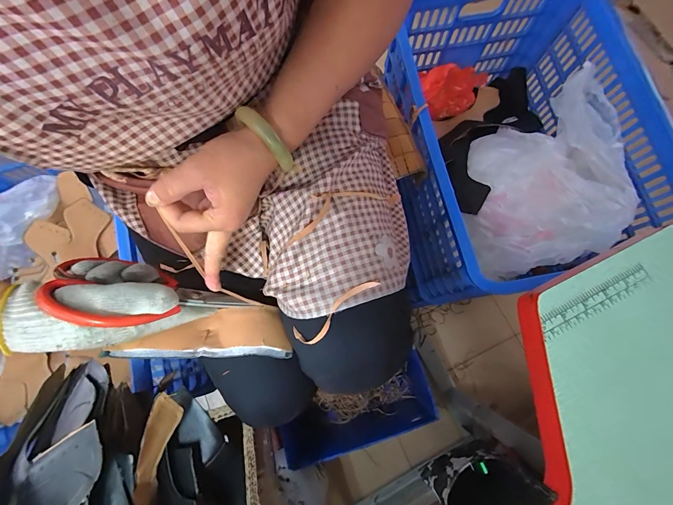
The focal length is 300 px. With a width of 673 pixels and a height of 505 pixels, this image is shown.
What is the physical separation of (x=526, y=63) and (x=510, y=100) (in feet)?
0.343

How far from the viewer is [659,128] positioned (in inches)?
20.62

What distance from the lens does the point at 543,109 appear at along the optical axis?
753mm

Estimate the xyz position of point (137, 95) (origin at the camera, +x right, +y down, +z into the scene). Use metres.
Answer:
(-0.128, -0.101, 0.195)

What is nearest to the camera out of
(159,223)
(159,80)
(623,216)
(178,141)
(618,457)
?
(159,80)

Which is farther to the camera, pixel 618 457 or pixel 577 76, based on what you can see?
pixel 577 76

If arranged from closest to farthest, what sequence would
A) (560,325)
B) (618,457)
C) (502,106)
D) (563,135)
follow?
(560,325) → (618,457) → (563,135) → (502,106)

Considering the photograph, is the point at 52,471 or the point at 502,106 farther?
the point at 502,106

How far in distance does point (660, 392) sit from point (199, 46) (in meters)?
0.608

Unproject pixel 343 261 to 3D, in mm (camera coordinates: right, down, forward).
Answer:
(7, 9, 297)

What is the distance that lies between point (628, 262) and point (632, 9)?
2150mm

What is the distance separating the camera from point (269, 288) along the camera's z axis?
12.31 inches

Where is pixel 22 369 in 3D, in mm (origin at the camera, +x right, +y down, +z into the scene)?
(-566, 211, 546)

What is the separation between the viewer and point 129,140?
235 mm

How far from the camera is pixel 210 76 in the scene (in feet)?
0.685

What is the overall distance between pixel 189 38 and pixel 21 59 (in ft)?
0.276

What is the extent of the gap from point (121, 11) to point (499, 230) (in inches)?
24.43

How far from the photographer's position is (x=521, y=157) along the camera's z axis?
63.1 cm

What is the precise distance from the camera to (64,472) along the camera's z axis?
0.863 feet

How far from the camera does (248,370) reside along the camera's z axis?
0.343m

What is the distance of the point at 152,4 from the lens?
6.18 inches

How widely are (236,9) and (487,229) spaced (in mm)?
584

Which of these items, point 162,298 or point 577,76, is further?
point 577,76
